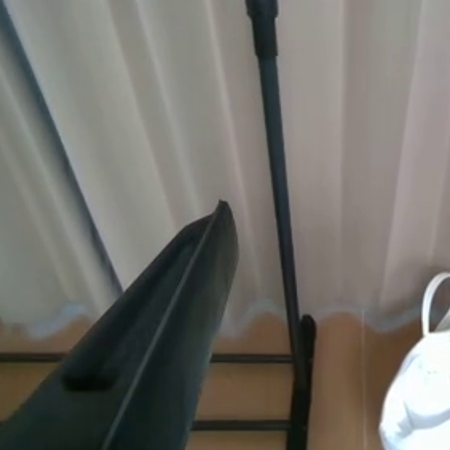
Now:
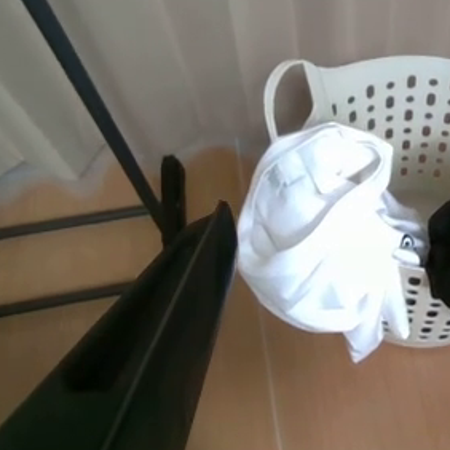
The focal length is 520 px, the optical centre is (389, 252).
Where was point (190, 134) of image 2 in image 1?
[327, 301]
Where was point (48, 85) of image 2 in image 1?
[239, 251]
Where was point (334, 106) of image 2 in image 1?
out of view
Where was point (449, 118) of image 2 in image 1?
out of view
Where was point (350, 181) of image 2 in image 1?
out of view
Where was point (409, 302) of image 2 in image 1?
out of view
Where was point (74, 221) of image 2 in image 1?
[223, 357]
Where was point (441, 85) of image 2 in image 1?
out of view
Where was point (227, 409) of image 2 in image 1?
out of view
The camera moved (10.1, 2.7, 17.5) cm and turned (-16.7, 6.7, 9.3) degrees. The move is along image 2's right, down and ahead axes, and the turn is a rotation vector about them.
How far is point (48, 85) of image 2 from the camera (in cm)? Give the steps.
In image 1: (239, 251)
Lens distortion: too large to triangulate
Estimated depth ~ 86.4 cm
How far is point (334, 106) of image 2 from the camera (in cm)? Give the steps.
In image 1: out of view, so can't triangulate
Estimated depth ~ 77.0 cm
